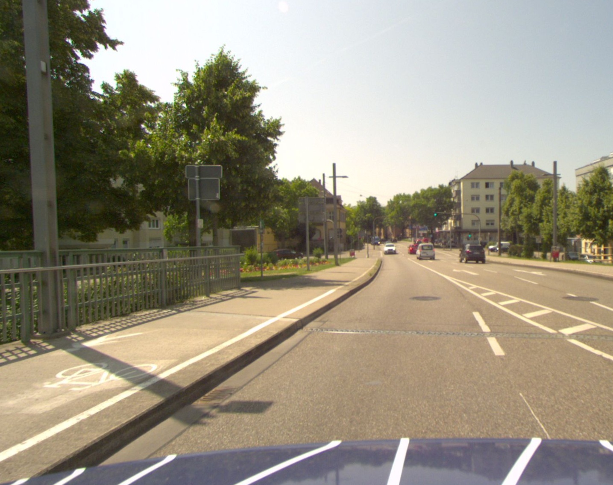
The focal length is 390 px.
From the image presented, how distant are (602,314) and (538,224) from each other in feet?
120

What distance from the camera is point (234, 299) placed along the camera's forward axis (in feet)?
37.4

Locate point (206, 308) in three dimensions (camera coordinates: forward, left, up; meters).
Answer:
(9.92, 2.13, -1.54)

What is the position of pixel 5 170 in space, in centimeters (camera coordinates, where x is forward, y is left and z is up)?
(1603, 953, 238)

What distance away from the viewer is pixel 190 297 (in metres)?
10.2

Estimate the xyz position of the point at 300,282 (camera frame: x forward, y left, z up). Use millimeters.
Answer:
(15868, 36, -1557)

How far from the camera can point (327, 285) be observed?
1434 centimetres

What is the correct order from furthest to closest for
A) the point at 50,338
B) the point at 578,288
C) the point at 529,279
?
the point at 529,279 > the point at 578,288 > the point at 50,338

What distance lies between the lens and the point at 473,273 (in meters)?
18.4

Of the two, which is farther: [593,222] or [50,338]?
[593,222]

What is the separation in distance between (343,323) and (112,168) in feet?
39.7

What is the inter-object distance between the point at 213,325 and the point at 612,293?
1099 cm

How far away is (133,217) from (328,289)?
37.5 feet

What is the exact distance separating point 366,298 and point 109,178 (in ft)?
36.9

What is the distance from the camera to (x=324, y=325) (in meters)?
8.13

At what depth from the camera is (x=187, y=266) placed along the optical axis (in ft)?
32.5

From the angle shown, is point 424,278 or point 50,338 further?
point 424,278

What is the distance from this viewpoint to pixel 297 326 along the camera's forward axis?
7581mm

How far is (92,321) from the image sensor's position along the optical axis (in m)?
7.73

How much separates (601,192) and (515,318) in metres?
24.6

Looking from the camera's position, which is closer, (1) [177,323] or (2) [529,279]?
(1) [177,323]

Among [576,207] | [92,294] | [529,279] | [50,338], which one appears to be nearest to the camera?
[50,338]

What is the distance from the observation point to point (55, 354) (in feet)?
21.8
